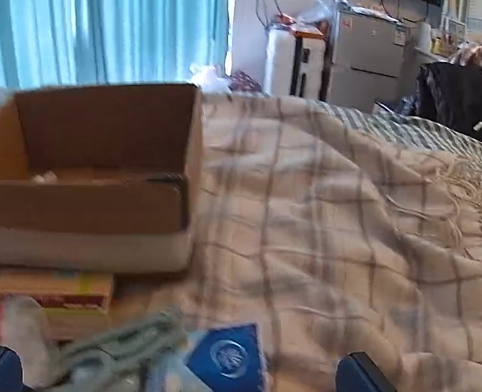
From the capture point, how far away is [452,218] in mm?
382

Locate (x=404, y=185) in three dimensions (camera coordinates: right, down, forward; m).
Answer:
(0.195, -0.017, 0.423)

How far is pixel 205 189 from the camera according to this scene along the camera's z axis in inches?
16.43

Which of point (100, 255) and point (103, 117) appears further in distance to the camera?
point (103, 117)

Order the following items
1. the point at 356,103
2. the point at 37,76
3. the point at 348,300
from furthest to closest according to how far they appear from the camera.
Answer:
the point at 356,103 > the point at 37,76 > the point at 348,300

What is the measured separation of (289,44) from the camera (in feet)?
5.866

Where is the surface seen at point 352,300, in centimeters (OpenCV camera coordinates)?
(8.8, 7.8, 27.8)

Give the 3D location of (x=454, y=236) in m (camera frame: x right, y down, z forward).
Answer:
(0.236, 0.036, 0.367)

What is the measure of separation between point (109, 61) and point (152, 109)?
2.154 m

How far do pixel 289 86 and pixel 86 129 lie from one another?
1631mm

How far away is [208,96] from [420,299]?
42.6 cm

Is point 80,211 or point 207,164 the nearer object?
point 80,211

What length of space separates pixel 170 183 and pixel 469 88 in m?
1.334

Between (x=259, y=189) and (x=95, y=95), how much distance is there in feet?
0.687

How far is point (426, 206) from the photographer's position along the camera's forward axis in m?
0.404

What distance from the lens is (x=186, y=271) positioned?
12.36 inches

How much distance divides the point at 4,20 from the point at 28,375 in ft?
5.387

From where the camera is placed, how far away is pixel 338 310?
269mm

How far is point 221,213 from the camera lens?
1.258ft

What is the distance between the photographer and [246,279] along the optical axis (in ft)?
1.025

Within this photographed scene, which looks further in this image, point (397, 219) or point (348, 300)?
point (397, 219)

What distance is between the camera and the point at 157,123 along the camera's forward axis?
413mm

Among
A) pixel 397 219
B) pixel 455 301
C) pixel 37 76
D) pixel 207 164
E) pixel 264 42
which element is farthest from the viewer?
pixel 264 42
